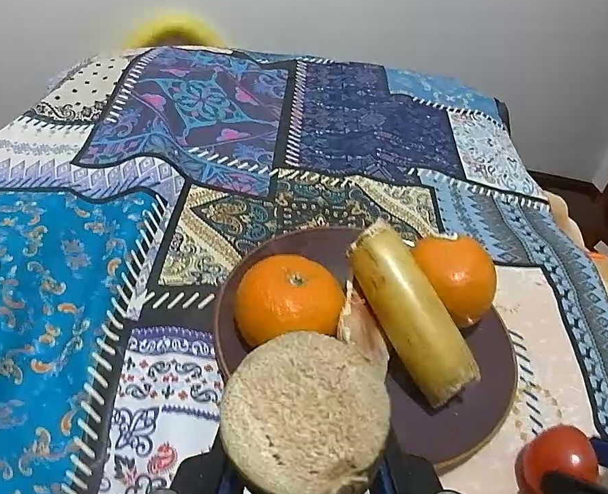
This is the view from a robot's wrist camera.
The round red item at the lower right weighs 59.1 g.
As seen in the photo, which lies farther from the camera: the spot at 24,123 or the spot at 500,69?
The spot at 500,69

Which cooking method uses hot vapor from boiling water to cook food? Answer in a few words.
Steaming

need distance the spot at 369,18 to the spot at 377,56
Approximately 141 millimeters

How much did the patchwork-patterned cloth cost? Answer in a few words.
Can't tell from the photo.

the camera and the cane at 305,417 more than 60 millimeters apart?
Yep

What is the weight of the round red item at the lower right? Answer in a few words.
59.1 g

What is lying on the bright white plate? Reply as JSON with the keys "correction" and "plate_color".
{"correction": "The plate is not bright white; it is dark.", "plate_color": "dark purplish brown"}

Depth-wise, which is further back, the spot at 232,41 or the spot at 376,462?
The spot at 232,41

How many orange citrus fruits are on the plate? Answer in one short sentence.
There are two orange citrus fruits on the plate.

